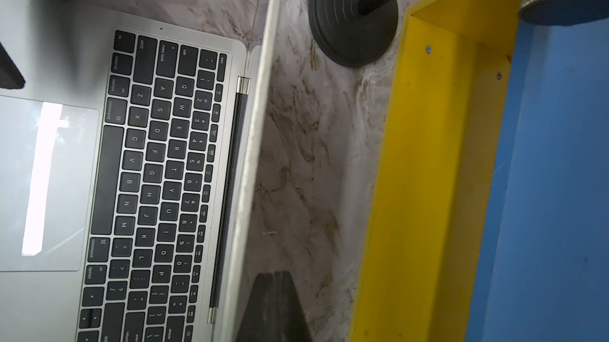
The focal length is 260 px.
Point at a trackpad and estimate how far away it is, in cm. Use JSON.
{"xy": [27, 211], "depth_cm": 22.5}
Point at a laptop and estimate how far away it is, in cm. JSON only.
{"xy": [104, 221], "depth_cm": 24.1}
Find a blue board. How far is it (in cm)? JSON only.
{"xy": [563, 248], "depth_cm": 21.2}
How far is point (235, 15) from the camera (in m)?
0.273
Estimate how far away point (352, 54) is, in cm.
29.5
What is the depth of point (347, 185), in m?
0.317
